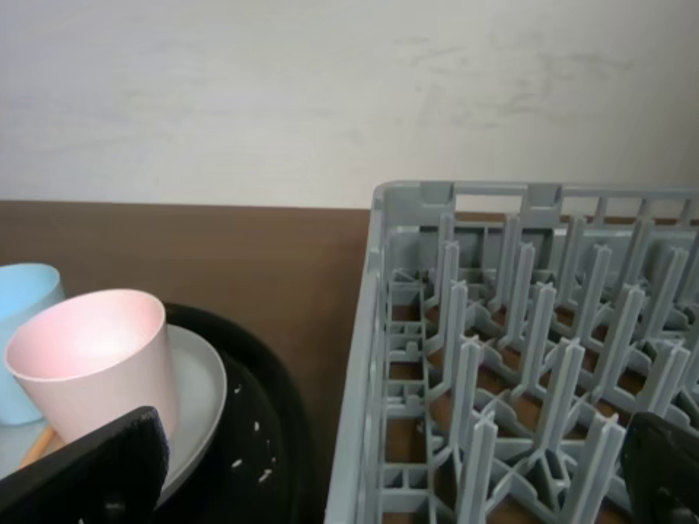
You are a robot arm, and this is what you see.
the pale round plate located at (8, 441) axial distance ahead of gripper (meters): 0.142
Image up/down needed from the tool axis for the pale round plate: down
